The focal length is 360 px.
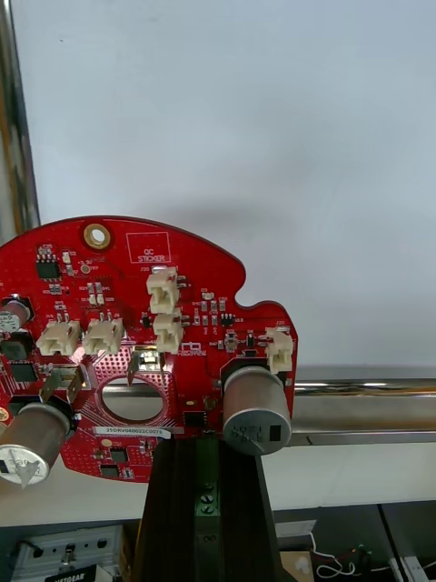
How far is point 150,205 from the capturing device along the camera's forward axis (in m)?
0.148

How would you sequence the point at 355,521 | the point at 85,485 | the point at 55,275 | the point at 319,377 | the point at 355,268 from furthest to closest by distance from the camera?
the point at 355,521, the point at 85,485, the point at 319,377, the point at 355,268, the point at 55,275

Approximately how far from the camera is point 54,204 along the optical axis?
143 millimetres

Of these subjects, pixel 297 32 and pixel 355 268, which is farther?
pixel 355 268

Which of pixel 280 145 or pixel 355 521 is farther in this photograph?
pixel 355 521

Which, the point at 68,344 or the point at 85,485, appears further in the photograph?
the point at 85,485

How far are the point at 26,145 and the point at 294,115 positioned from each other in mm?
102

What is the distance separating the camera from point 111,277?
0.293ft

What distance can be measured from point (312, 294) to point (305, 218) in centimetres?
4.1

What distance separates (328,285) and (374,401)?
0.275 ft

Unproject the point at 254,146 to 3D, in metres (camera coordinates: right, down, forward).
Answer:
(0.018, -0.054, 0.141)

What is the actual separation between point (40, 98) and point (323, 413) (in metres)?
0.200

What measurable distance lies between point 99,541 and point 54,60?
0.332 meters

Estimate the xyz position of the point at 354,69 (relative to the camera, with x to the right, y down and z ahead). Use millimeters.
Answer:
(54, -79, 131)

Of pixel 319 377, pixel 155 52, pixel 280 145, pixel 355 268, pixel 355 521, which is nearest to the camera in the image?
pixel 155 52

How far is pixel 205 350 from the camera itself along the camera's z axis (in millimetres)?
98

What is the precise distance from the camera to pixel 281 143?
0.141 meters

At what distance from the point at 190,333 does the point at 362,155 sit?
4.28 inches

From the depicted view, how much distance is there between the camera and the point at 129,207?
148mm

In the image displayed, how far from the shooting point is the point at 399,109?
140 millimetres

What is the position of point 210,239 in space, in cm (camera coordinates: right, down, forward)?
(0.0, -1.9, 15.9)

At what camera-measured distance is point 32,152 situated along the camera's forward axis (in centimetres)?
13.2

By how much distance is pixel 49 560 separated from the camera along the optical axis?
279mm
